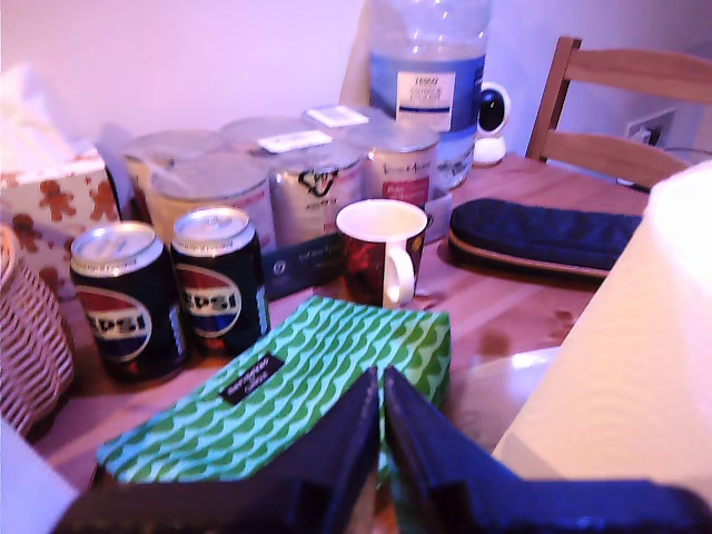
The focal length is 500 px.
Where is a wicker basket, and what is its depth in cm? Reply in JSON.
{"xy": [36, 353], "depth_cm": 32.6}
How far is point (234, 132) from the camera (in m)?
0.551
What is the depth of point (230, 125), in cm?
57.7
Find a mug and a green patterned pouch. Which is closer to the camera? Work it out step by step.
Mug: pixel (382, 230), depth ≈ 45.0 cm
Green patterned pouch: pixel (224, 431), depth ≈ 33.3 cm
Comparison: 33.3 < 45.0
Answer: green patterned pouch
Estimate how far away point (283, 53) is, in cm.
62.4
